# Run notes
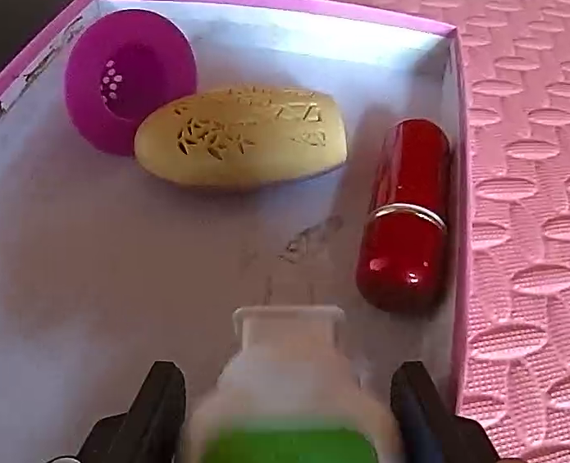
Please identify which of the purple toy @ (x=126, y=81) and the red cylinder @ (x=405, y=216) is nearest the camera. The red cylinder is closer.
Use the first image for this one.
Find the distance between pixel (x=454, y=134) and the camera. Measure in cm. Estimated at 17.2 cm.
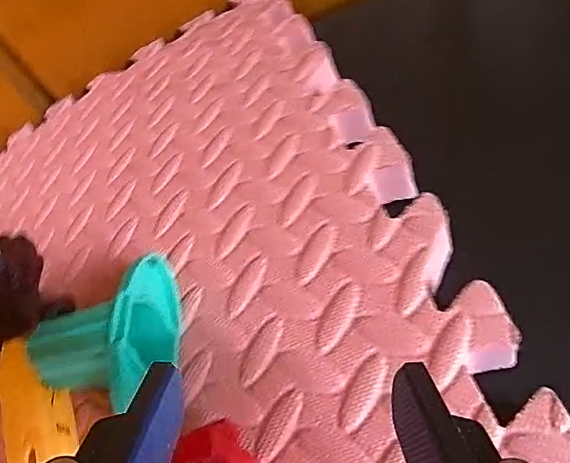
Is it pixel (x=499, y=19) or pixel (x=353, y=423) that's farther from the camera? Looks like pixel (x=499, y=19).
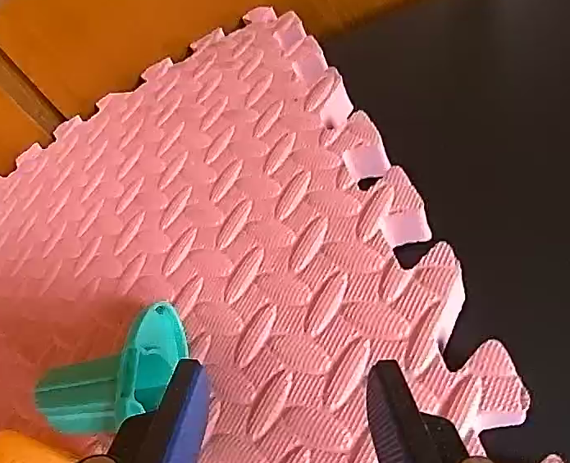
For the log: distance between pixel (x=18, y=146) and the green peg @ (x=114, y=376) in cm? About 31.2 cm.
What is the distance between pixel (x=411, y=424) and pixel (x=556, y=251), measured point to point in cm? 12.1 cm or so.
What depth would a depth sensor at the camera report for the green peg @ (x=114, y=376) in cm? Depth: 17.2 cm.
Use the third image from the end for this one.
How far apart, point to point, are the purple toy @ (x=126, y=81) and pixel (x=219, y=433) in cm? I'd say 14.0 cm.
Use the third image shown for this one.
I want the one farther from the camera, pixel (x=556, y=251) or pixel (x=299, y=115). Pixel (x=299, y=115) is further.
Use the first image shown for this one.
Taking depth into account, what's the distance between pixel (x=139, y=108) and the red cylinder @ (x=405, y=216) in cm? Straight line: 10.9 cm.
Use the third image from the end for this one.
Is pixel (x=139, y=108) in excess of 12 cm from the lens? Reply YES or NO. YES.
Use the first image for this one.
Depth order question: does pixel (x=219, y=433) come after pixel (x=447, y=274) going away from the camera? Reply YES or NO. NO.
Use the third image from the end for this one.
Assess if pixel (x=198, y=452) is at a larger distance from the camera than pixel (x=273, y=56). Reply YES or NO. NO.
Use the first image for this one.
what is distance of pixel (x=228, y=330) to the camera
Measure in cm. Its depth is about 14.9 cm.
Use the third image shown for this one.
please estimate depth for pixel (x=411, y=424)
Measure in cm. Maybe 8.4 cm.
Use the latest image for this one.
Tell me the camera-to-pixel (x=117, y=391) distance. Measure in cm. I'd say 16.7 cm.
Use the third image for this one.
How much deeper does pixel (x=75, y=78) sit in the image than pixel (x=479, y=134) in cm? I'd say 15.0 cm.
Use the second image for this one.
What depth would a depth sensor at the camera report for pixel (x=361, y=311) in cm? 18.1 cm from the camera.
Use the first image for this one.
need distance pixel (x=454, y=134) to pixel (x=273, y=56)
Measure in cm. Roughly 10.0 cm in a straight line.
